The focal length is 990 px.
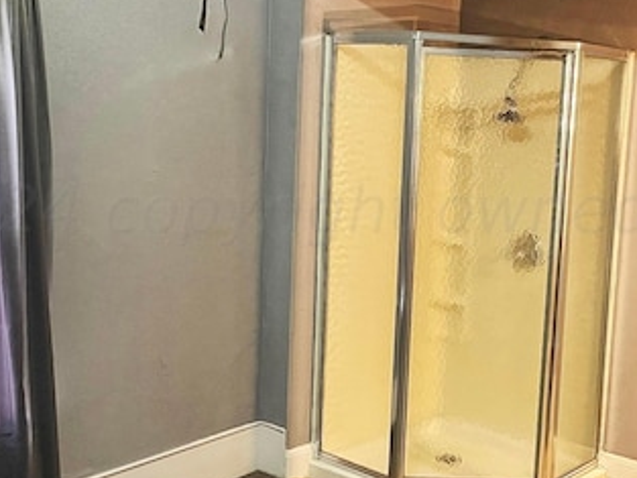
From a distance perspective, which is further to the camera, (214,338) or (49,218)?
(214,338)

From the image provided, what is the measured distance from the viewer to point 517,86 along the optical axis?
3.53 meters

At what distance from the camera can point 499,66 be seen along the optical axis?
3.50m

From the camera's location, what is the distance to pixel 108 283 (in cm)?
324

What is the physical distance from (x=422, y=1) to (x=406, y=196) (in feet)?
2.86

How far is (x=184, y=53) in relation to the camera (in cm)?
333

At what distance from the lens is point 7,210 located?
281cm

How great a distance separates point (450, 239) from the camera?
12.1 feet

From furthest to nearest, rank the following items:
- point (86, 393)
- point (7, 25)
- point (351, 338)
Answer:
point (351, 338) → point (86, 393) → point (7, 25)

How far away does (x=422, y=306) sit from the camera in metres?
3.70

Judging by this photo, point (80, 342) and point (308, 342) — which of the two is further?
point (308, 342)

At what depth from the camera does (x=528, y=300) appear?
144 inches

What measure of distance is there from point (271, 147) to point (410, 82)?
1.86 feet

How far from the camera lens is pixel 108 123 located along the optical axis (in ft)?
10.3

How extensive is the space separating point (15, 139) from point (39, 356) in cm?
64

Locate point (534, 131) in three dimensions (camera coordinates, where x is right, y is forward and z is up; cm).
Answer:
(79, 356, 39)

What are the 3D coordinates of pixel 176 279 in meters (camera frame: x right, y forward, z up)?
(-0.49, 3.45, -0.14)

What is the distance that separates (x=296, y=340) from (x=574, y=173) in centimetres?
121

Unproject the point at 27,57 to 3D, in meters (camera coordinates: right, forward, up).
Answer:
(-0.81, 2.80, 0.51)

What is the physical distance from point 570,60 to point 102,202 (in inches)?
66.4

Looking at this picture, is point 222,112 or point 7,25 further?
point 222,112

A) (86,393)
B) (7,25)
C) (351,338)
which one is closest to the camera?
(7,25)

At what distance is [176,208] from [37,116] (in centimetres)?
68
